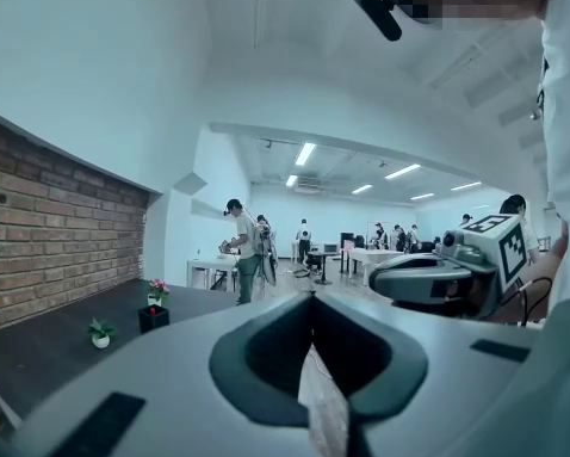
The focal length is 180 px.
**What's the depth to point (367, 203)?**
From the viewpoint of this photo, point (367, 203) is 185 inches away.

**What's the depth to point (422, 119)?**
From the viewpoint of this photo, point (422, 119) is 64 inches away.

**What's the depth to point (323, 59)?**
From the viewpoint of this photo, point (323, 59) is 59 inches away.

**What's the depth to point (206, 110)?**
From the viewpoint of this photo, point (206, 110) is 56 inches away.

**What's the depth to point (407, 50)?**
From the viewpoint of this photo, point (407, 50) is 48 inches away.

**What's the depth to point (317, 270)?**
From the viewpoint of this photo, point (317, 270) is 180 inches away.

